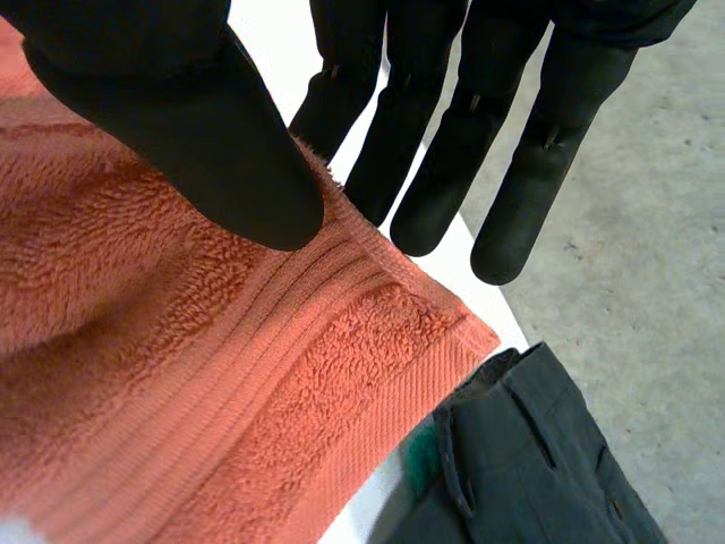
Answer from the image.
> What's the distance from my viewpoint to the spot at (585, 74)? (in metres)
0.10 m
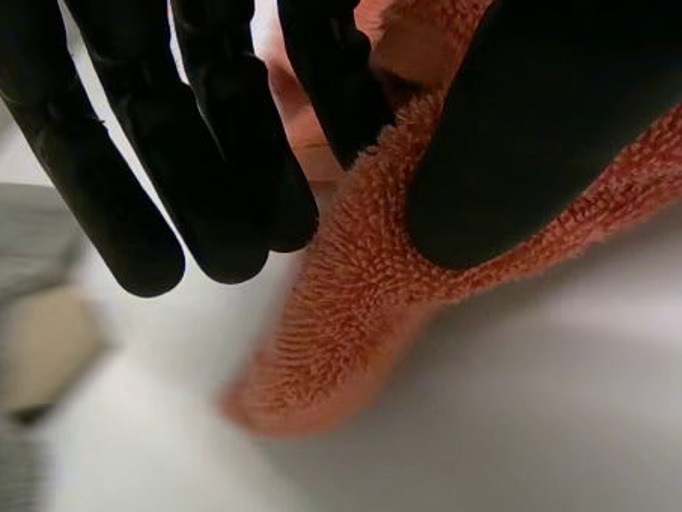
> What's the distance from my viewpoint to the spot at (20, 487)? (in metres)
0.19 m
